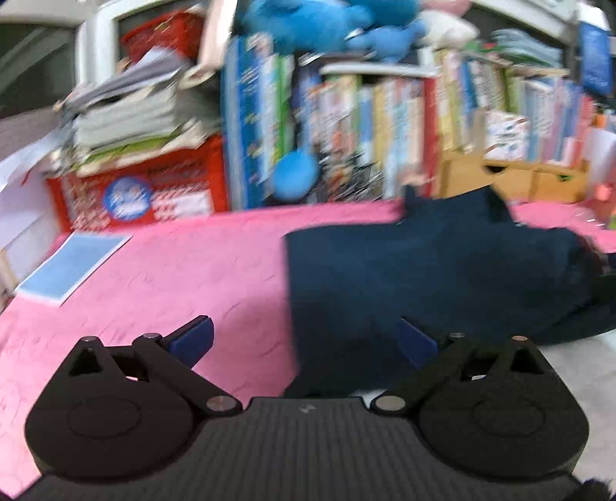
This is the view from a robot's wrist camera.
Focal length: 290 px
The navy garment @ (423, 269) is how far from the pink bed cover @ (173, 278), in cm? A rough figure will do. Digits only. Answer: 26
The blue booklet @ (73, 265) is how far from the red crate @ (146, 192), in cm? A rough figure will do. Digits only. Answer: 17
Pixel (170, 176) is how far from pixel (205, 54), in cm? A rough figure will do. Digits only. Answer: 19
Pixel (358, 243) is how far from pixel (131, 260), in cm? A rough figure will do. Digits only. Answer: 30
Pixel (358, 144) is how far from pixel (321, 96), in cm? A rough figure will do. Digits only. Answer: 10
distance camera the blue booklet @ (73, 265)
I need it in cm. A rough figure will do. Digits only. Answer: 33
